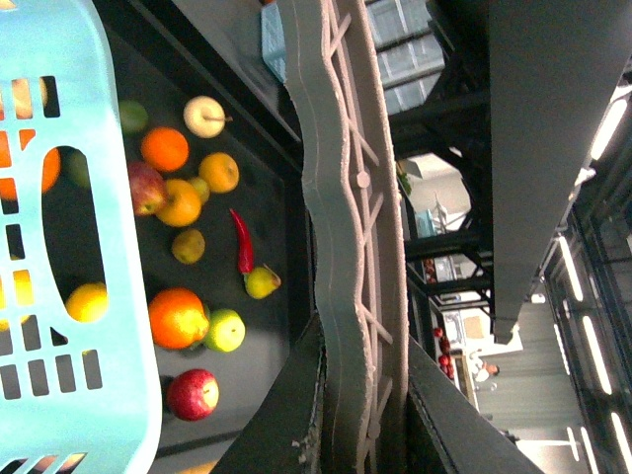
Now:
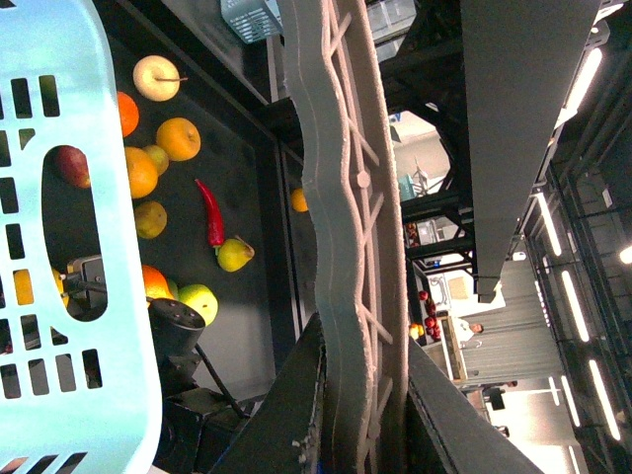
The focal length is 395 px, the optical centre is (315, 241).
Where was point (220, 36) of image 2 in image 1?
[260, 76]
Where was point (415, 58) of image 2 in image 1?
[441, 106]
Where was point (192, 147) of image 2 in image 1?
[231, 181]
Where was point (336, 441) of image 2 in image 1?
on the gripper
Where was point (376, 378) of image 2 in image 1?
on the gripper
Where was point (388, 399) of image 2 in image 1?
on the gripper
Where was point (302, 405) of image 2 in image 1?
on the gripper
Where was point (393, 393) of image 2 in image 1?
on the gripper
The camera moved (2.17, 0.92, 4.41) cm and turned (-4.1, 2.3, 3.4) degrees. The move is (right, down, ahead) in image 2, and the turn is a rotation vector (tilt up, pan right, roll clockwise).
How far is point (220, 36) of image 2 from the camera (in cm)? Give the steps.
In image 1: (260, 76)
Lens distortion: small
With the camera's turn undone = (260, 76) rotated by (4.1, -2.3, -3.4) degrees = (231, 45)
Parallax in x = 231 - 220 = 11 px
Pixels from centre = 231 - 315 = -84 px
Depth = (focal length · move right - pixels from centre · move ahead) / parallax = (395 · 2.17 - (-84) · 4.41) / 11 = (857.15 - (-370.44)) / 11 = 1227.59 / 11 = 111.6 cm
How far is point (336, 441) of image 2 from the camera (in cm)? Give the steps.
In image 1: it moves with the camera, so can't triangulate
Depth ≈ 6.9 cm
